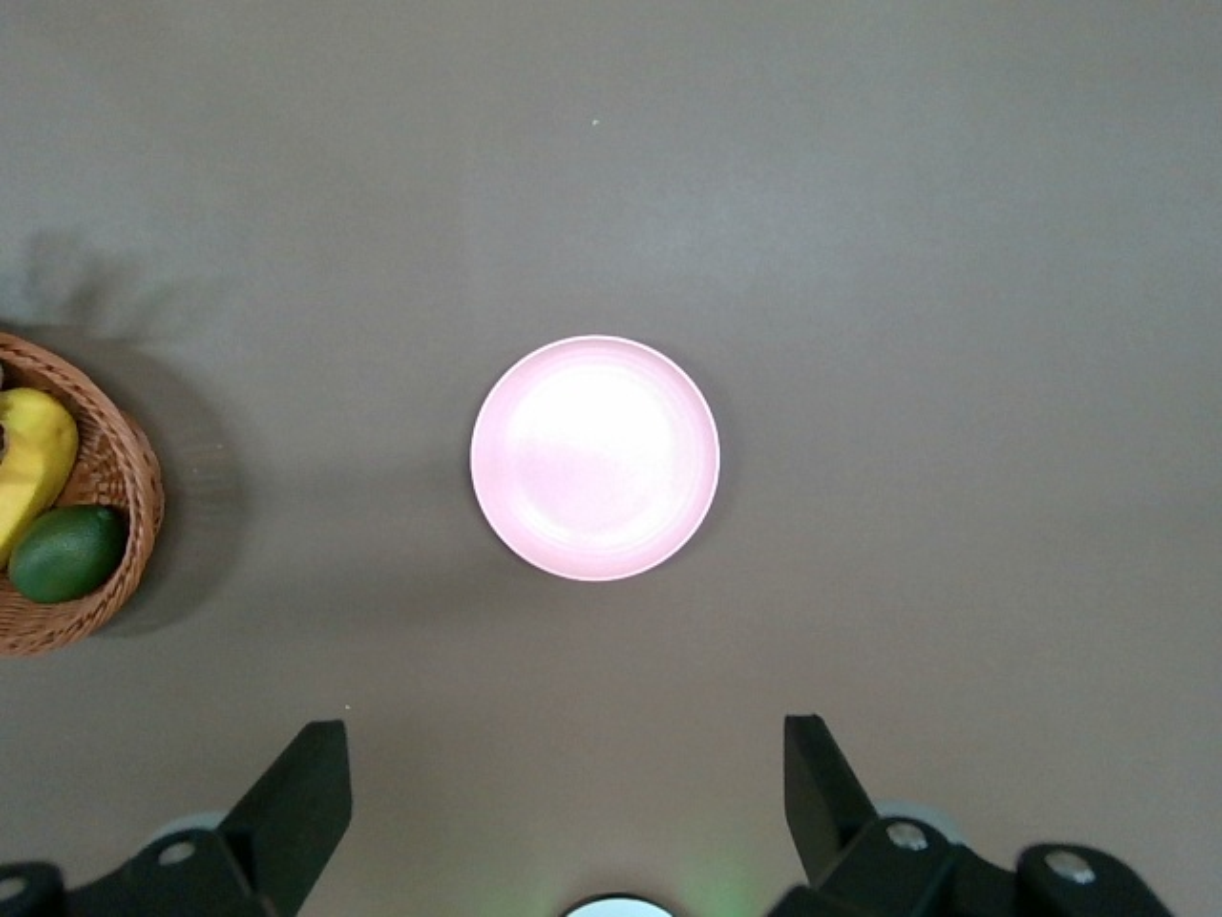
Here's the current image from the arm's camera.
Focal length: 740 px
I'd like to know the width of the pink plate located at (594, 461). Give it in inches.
~7.8 inches
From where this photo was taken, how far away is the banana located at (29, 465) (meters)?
~0.538 meters
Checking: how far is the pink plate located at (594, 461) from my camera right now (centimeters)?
~60.0 centimeters
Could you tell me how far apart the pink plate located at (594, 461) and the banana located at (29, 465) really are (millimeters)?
~419 millimeters
